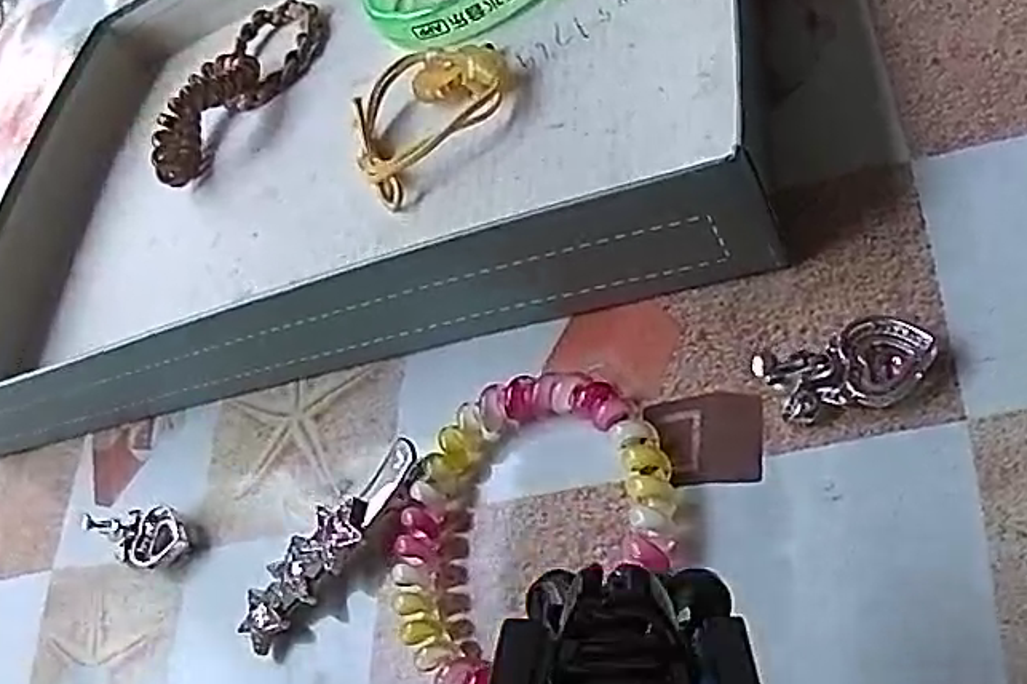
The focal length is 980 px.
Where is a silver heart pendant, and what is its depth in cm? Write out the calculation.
Pixel: (858, 360)
Opposite edges: (778, 397), (939, 340)
Size in pixels = sqrt((939 - 778)^2 + (397 - 340)^2) = 171 px
Physical size: about 3.3 cm
Distance = focal length * physical size / size in pixels = 980 * 3.3 / 171 = 18.9 cm
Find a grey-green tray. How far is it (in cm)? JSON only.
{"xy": [387, 312], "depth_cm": 22.4}
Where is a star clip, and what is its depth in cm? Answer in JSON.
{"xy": [315, 571], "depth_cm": 21.2}
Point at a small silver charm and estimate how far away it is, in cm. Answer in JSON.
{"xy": [147, 539], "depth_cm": 24.2}
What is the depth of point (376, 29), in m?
0.32
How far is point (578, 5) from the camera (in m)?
0.28
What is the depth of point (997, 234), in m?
0.19
